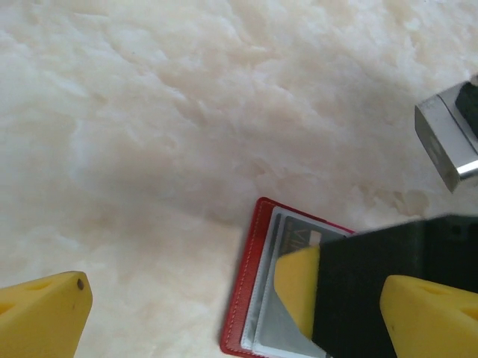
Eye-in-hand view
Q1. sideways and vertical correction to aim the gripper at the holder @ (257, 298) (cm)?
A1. 1.4 cm to the right, 8.0 cm down

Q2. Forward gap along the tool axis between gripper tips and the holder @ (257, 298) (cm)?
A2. ~6.8 cm

